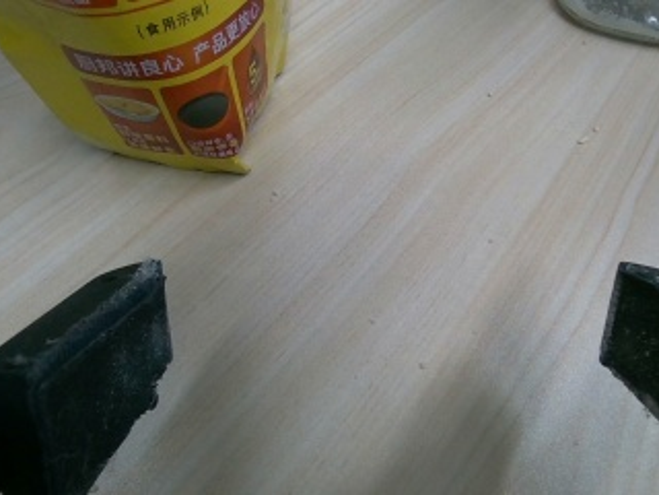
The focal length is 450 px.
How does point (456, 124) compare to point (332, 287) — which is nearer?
point (332, 287)

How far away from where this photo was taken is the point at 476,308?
0.123 metres

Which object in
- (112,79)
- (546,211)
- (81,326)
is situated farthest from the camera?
(546,211)

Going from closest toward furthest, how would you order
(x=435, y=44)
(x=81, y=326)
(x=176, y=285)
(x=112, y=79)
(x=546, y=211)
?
(x=81, y=326) → (x=112, y=79) → (x=176, y=285) → (x=546, y=211) → (x=435, y=44)

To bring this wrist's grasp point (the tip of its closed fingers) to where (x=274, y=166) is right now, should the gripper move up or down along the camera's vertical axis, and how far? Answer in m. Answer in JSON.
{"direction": "up", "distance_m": 0.033}

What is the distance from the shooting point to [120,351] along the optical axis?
0.071 m

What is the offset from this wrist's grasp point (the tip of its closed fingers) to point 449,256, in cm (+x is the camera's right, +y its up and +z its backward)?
(2.2, 0.5, -1.8)

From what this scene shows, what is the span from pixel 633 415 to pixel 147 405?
0.380 feet

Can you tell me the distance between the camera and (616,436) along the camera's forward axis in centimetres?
10.9

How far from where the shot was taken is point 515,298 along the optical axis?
126 mm

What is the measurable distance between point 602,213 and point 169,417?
0.142 metres

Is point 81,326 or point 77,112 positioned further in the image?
point 77,112

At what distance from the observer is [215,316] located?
0.117 meters

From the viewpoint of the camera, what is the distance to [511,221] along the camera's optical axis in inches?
5.46

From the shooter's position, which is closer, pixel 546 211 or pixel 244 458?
pixel 244 458

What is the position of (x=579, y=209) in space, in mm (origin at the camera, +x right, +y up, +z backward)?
(82, 13, -143)

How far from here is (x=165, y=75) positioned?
9.8 cm

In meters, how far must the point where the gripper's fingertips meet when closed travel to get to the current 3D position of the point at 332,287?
0.017

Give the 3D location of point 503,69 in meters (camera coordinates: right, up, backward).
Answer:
(0.070, 0.071, -0.176)

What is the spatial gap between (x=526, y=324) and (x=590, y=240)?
0.040 metres

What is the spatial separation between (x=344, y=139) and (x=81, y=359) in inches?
4.33

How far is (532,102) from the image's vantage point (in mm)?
167

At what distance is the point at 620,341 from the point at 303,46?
0.488 ft

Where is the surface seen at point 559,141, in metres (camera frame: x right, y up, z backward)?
(0.083, 0.038, -0.158)

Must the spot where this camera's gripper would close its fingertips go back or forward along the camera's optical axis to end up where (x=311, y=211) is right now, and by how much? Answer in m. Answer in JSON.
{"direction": "forward", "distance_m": 0.022}

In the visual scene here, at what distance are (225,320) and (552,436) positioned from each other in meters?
0.087

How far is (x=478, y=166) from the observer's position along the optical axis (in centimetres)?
14.9
